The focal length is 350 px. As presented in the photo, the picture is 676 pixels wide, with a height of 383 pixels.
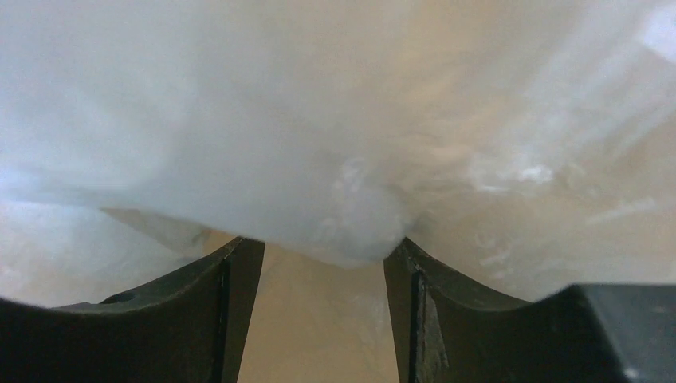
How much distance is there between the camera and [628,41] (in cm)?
16.1

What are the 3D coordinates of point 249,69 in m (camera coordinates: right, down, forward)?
(-0.042, -0.059, 0.161)

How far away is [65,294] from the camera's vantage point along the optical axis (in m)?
0.17

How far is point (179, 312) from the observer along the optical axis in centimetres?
7.2

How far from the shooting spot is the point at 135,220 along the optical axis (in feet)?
0.56

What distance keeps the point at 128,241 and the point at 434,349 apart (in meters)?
0.15

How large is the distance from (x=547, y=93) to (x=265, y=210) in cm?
14.9

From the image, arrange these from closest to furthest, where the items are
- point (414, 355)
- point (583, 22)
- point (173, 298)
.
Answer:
point (173, 298) → point (414, 355) → point (583, 22)

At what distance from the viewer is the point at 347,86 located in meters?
0.16

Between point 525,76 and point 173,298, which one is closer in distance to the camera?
point 173,298

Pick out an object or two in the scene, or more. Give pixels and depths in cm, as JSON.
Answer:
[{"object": "tan bin wall", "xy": [319, 344], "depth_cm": 17.2}]

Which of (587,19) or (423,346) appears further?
(587,19)

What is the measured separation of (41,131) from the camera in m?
0.16

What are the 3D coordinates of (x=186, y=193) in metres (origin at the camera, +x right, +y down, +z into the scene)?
(-0.076, -0.001, 0.171)

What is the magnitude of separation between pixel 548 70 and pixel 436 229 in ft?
0.30

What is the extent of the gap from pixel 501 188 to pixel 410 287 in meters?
0.10

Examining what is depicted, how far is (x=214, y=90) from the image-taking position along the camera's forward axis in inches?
6.42

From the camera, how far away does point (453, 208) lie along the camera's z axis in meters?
0.17
